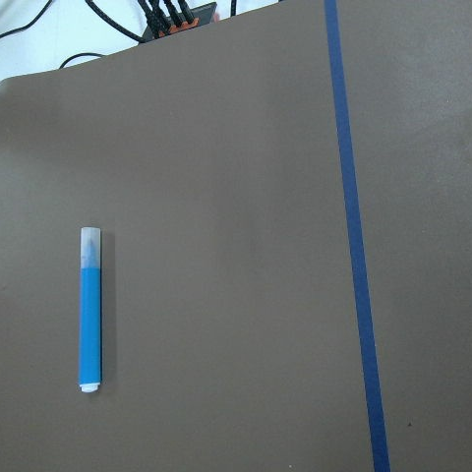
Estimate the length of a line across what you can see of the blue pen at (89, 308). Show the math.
Physical span ≈ 13.4 cm
Opposite edges: (89, 227), (89, 391)
Span in pixels = 391 - 227 = 164 px
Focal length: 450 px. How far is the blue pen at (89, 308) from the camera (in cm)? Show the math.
Depth = focal length * physical span / span in pixels = 450 * 13.4 / 164 = 36.8 cm
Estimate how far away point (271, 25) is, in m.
0.39
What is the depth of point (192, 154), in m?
0.39
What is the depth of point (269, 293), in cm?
33.7
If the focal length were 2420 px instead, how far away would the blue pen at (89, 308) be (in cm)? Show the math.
Depth = focal length * physical span / span in pixels = 2420 * 13.4 / 164 = 197.7 cm
